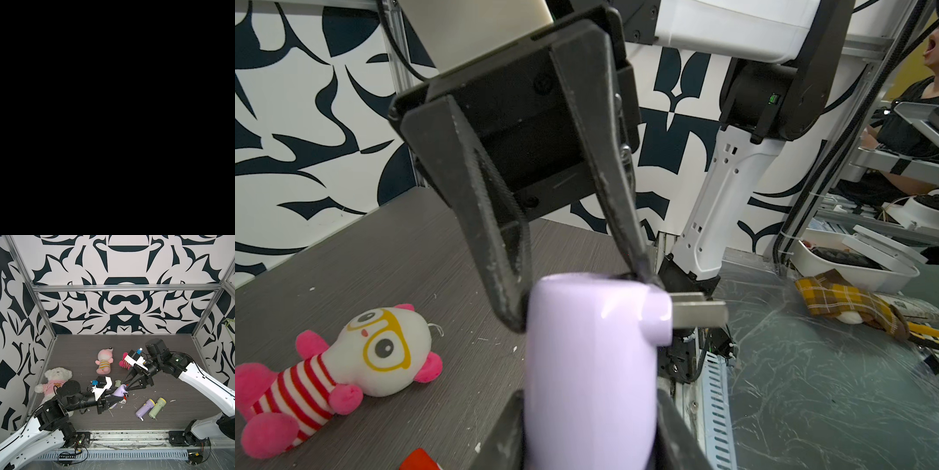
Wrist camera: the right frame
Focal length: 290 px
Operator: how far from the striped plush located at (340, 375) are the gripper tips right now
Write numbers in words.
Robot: Forty centimetres
